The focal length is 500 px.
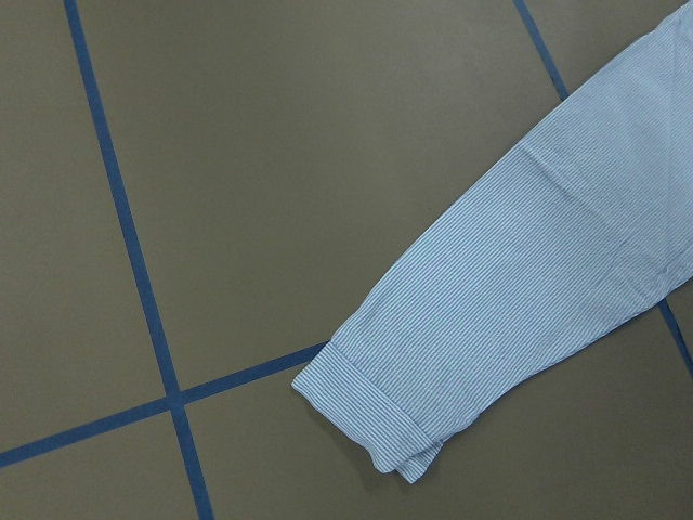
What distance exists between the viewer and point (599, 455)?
388 millimetres

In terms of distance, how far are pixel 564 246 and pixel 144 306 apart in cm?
34.1

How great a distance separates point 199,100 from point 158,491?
30.5cm

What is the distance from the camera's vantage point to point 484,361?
0.391 metres

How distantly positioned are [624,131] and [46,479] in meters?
0.541

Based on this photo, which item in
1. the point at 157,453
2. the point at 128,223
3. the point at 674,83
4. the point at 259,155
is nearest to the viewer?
the point at 157,453

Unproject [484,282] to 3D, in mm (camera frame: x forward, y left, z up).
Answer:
(407, -111, -15)

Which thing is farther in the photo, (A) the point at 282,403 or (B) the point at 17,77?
(B) the point at 17,77

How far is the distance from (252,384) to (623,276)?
314 millimetres

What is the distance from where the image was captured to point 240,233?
400 mm

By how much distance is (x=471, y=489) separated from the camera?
373 mm

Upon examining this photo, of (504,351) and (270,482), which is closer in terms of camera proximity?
(270,482)

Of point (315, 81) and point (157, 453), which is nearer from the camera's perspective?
point (157, 453)

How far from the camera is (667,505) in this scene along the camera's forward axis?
1.260ft

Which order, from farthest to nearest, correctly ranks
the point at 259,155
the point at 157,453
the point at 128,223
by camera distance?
the point at 259,155 > the point at 128,223 > the point at 157,453

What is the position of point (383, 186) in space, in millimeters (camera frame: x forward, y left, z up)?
(424, -31, 64)

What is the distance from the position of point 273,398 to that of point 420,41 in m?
0.340

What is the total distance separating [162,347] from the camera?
0.373 m

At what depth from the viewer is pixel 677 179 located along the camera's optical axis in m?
0.451

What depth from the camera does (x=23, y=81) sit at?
0.412 m

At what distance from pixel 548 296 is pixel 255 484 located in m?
0.270

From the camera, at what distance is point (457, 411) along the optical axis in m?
0.375

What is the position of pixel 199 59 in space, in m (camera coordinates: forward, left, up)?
(0.434, 0.127, 0.176)
